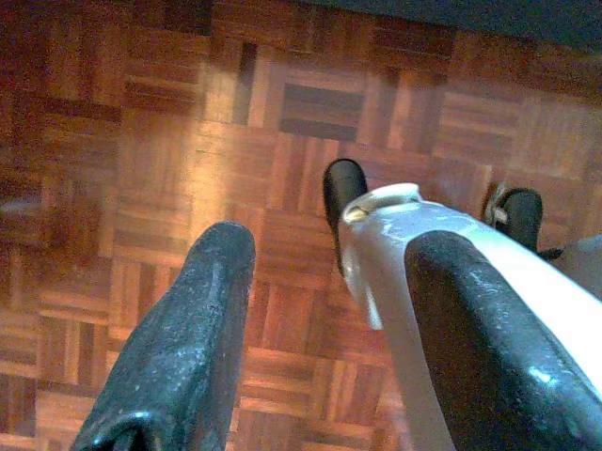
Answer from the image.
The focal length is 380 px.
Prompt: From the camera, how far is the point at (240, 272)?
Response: Estimated at 80 mm.

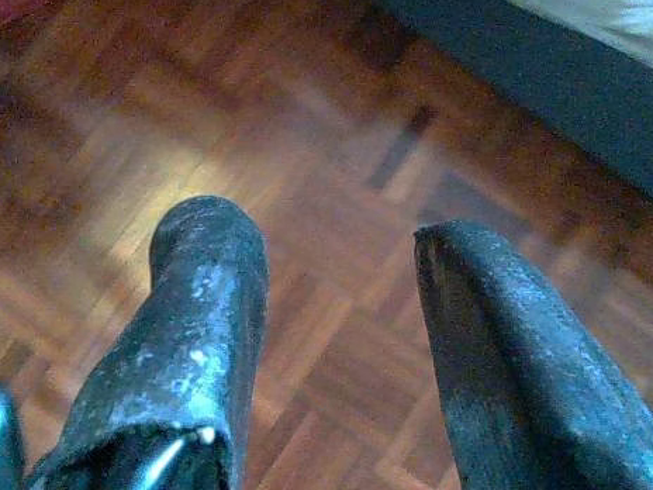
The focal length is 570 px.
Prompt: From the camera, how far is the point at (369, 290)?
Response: Estimated at 696 mm.

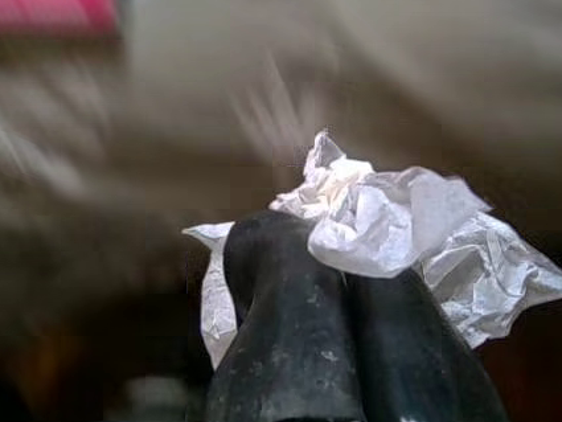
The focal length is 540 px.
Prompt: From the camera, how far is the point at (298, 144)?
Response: Estimated at 263 mm.

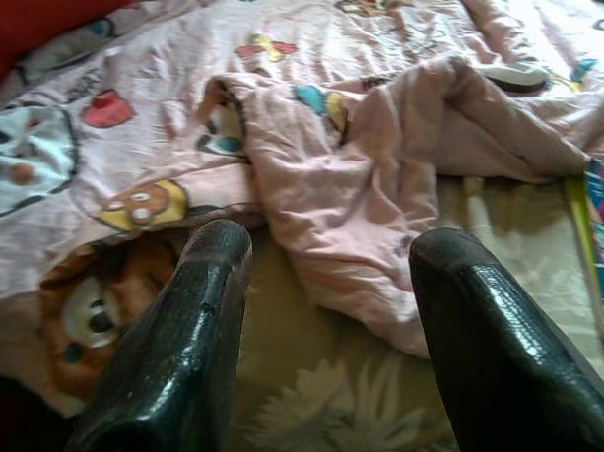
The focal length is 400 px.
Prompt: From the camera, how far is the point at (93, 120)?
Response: Estimated at 516 mm.

